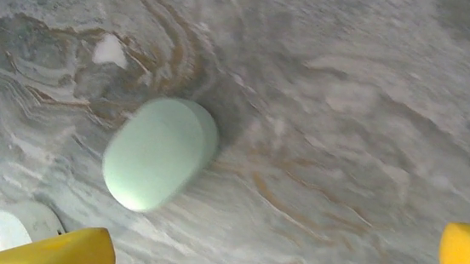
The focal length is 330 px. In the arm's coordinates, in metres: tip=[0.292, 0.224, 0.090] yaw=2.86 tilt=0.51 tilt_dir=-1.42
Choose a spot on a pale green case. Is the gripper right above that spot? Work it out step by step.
Pale green case: pixel (160, 152)
Spot straight below the gripper: (310, 189)
Offset right in the image ≈ -0.067 m
Offset up in the image ≈ 0.020 m
Image right, in the arm's axes = (cos(yaw), sin(yaw)) = (cos(2.86), sin(2.86)) = (-0.961, 0.278)
Image up, in the arm's axes = (-sin(yaw), cos(yaw)) = (-0.278, -0.961)
Move = offset right * image right + offset up * image up = -0.067 * (-0.961, 0.278) + 0.020 * (-0.278, -0.961) = (0.059, -0.038) m
New position = tip + move = (0.292, 0.224) + (0.059, -0.038) = (0.351, 0.186) m
Length of the move = sqrt(0.059^2 + (-0.038)^2) = 0.070 m
Lined up (within 0.02 m)? 0.070 >= 0.02, so no
